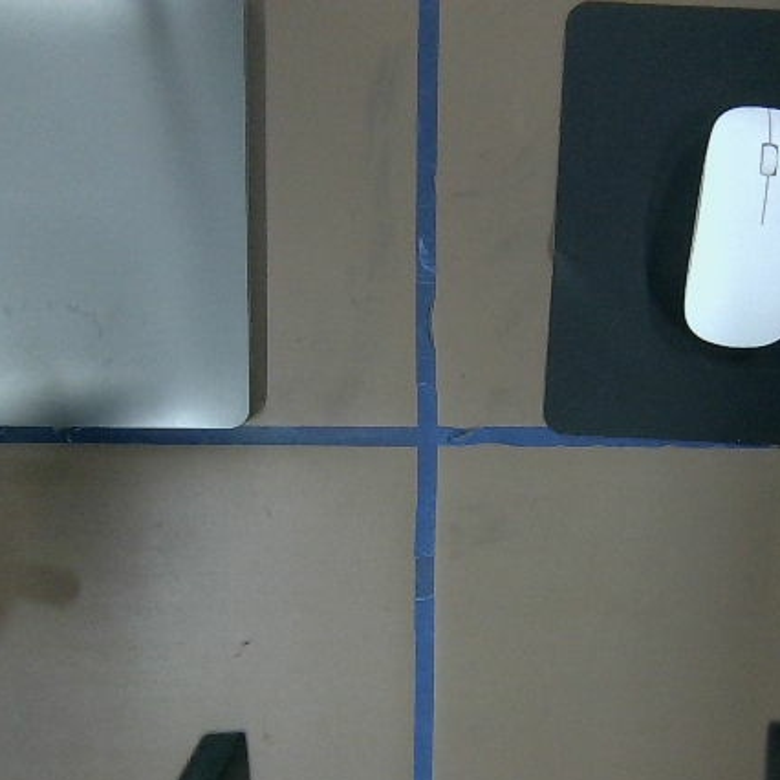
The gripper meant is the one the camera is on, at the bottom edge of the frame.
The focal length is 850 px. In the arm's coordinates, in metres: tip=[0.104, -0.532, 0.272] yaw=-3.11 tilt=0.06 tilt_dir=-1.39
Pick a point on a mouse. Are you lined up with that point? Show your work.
Mouse: pixel (762, 182)
Spot straight below the gripper: (470, 526)
Offset right in the image ≈ 0.137 m
Offset up in the image ≈ 0.163 m
Image right, in the arm's axes = (cos(yaw), sin(yaw)) = (cos(-3.11), sin(-3.11)) = (-1.000, -0.032)
Image up, in the arm's axes = (-sin(yaw), cos(yaw)) = (0.032, -1.000)
Move = offset right × image right + offset up × image up = 0.137 × (-1.000, -0.032) + 0.163 × (0.032, -1.000) = (-0.132, -0.167) m
New position = tip + move = (0.104, -0.532) + (-0.132, -0.167) = (-0.028, -0.699) m
Distance to move = √((-0.132)² + (-0.167)²) = 0.213 m
Lined up (within 0.02 m)? 0.213 ≥ 0.02, so no
